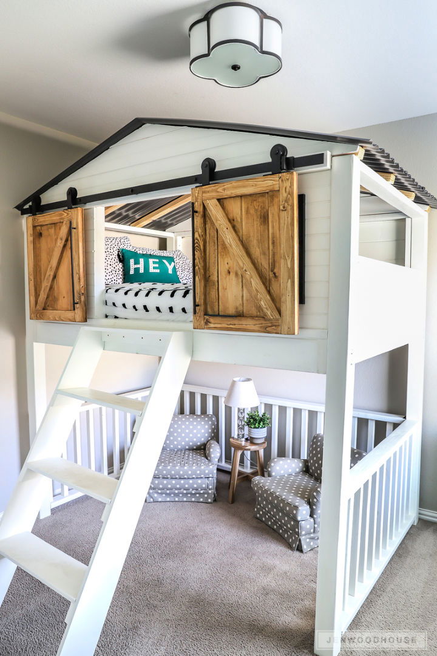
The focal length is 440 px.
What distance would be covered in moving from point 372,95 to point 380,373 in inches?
70.6

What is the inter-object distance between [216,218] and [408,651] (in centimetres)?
206

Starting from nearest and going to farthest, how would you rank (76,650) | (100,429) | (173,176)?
1. (76,650)
2. (173,176)
3. (100,429)

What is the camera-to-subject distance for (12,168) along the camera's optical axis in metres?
2.96

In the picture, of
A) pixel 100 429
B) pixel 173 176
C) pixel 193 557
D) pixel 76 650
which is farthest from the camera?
pixel 100 429

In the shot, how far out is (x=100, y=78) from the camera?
2.37 m

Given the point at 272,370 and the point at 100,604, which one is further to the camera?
the point at 272,370

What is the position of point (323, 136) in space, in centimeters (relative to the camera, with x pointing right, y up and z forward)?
(40, 72, 164)

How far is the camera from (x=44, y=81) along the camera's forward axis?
239cm

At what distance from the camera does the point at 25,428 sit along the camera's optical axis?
3.10 metres

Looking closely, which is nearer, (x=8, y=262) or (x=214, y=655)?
(x=214, y=655)

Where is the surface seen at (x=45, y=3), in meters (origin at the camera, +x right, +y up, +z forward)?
(-0.69, 1.29, 1.74)

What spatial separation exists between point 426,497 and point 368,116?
261 cm

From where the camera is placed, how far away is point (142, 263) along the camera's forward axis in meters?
2.99

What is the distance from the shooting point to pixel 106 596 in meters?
1.69

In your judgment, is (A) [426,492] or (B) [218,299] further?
(A) [426,492]

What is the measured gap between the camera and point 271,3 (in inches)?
68.1

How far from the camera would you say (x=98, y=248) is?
2.50m

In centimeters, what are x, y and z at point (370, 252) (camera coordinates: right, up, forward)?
(103, 51, 296)

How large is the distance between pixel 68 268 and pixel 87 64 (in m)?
1.06

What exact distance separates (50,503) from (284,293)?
239 cm

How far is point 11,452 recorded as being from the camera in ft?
9.87

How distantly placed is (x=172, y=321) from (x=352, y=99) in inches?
68.6
